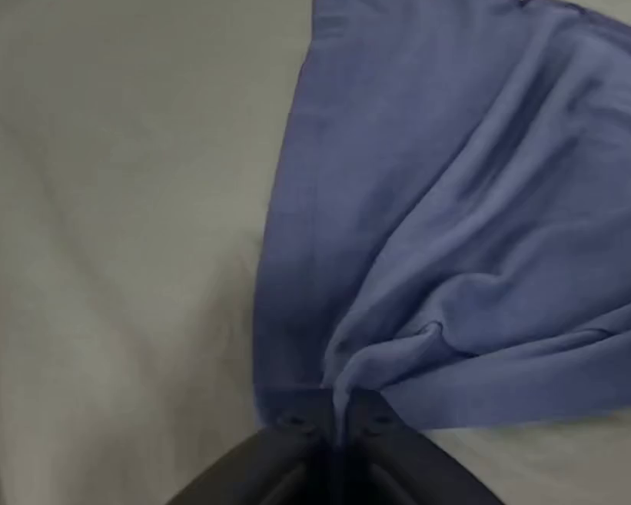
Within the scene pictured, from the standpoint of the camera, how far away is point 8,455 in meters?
0.11

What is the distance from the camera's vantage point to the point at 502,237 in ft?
0.61

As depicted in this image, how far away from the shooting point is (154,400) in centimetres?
13.4

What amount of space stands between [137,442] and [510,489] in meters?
0.12

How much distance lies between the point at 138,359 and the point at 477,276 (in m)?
0.13

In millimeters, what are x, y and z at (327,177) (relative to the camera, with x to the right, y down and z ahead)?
(6, -35, 203)

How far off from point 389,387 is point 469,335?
3.8cm

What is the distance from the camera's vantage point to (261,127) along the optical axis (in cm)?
22.7

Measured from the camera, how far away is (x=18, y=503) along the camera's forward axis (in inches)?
4.15

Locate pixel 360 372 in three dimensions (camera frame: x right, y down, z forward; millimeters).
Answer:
(14, 38, 135)

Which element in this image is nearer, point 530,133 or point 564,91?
point 530,133

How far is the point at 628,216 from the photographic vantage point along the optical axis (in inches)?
7.73

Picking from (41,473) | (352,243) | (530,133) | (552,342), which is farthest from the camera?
(530,133)

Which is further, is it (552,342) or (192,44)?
(192,44)

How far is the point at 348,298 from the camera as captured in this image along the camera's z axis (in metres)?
0.17

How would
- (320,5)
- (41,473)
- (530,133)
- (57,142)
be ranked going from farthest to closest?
1. (320,5)
2. (530,133)
3. (57,142)
4. (41,473)

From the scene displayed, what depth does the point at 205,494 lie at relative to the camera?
7.0cm

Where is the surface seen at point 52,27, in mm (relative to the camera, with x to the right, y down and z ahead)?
(-233, -188, 301)

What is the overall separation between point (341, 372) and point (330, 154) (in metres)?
0.11

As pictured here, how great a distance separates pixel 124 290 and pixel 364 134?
14.1cm

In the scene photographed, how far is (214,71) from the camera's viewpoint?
0.26 metres

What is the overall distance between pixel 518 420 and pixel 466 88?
0.21m

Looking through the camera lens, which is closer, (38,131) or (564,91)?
(38,131)
